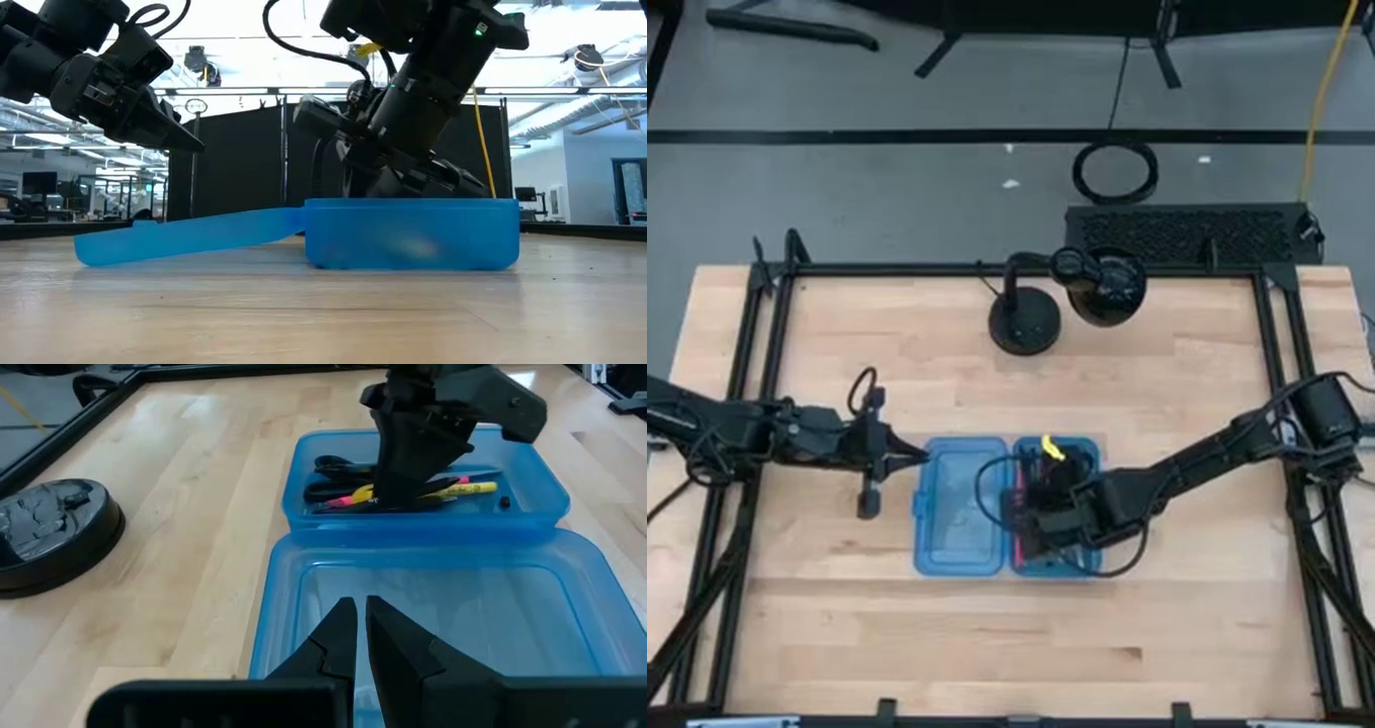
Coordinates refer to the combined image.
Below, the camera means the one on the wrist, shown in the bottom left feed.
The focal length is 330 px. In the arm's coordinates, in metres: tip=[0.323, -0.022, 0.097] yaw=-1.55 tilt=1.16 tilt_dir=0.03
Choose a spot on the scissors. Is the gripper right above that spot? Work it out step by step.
Scissors: pixel (339, 464)
Where the gripper would land: (352, 725)
Error right in the picture ~ 0.000 m
Error up in the picture ~ 0.225 m
Picture right, in the arm's axes = (cos(yaw), sin(yaw)) = (cos(-1.55), sin(-1.55)) = (0.021, -1.000)
Picture up, in the arm's axes = (-sin(yaw), cos(yaw)) = (1.000, 0.021)
Move = error right * picture right + error up * picture up = 0.000 * (0.021, -1.000) + 0.225 * (1.000, 0.021) = (0.225, 0.005) m
Goal = tip + move = (0.323, -0.022) + (0.225, 0.005) = (0.548, -0.017) m
Length of the move = sqrt(0.225**2 + 0.005**2) = 0.225 m
Lined up (within 0.02 m)? 0.225 >= 0.02, so no
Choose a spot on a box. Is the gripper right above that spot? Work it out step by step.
Box: pixel (445, 607)
Where the gripper would land: (352, 725)
Error right in the picture ~ 0.071 m
Error up in the picture ~ 0.077 m
Picture right, in the arm's axes = (cos(yaw), sin(yaw)) = (cos(-1.55), sin(-1.55)) = (0.021, -1.000)
Picture up, in the arm's axes = (-sin(yaw), cos(yaw)) = (1.000, 0.021)
Move = error right * picture right + error up * picture up = 0.071 * (0.021, -1.000) + 0.077 * (1.000, 0.021) = (0.078, -0.069) m
Goal = tip + move = (0.323, -0.022) + (0.078, -0.069) = (0.401, -0.091) m
Length of the move = sqrt(0.078**2 + (-0.069)**2) = 0.104 m
Lined up (within 0.02 m)? 0.104 >= 0.02, so no
